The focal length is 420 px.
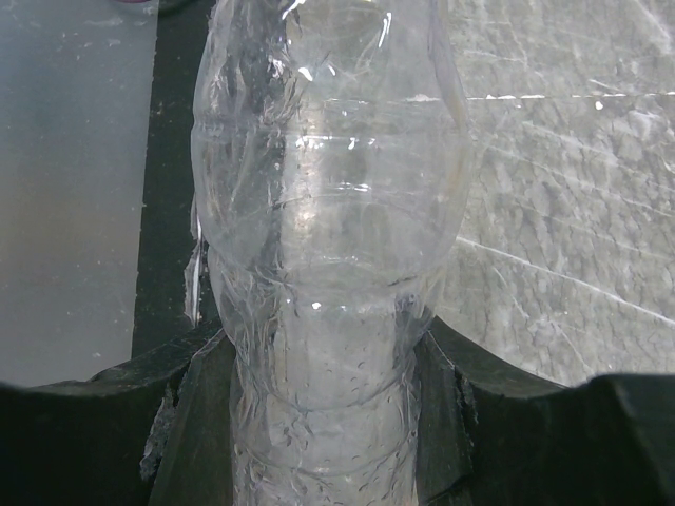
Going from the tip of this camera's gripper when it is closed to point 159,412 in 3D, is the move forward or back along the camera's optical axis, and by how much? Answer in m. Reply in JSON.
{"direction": "back", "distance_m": 0.078}

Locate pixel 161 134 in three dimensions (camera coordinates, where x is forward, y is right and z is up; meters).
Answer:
(0.356, -0.158, 0.101)

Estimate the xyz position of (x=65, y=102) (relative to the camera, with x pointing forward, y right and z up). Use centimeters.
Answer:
(37.1, -25.3, 13.4)

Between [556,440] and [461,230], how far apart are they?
28.9cm

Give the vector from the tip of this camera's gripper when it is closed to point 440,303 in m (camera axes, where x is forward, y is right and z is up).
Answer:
(0.168, 0.078, -0.021)

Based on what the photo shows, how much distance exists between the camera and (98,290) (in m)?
0.343

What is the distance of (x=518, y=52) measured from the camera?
338 millimetres

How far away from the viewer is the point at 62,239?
0.353 m

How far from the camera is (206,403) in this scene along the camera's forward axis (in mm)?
94

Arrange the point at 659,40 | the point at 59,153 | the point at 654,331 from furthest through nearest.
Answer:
the point at 59,153, the point at 659,40, the point at 654,331

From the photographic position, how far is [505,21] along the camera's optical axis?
0.343 metres

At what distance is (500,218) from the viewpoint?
0.322 meters

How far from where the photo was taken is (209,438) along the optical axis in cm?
9.6

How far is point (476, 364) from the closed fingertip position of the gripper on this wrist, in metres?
0.074

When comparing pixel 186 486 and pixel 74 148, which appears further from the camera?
pixel 74 148

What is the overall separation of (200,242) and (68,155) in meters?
0.151

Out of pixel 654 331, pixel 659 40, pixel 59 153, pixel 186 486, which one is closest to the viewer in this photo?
pixel 186 486

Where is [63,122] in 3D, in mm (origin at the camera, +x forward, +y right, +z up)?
(369, -253, 115)

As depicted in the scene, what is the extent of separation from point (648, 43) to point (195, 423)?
0.418 metres

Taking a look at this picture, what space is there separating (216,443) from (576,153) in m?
0.331

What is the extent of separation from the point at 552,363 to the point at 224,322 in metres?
0.272

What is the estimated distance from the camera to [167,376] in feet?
0.248

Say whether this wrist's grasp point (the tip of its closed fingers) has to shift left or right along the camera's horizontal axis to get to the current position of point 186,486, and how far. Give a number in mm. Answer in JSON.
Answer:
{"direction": "left", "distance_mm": 27}

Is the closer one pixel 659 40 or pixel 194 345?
pixel 194 345

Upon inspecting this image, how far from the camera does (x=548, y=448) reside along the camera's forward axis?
0.152 feet

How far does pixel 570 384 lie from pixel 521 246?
4.20 inches

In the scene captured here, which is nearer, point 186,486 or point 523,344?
point 186,486
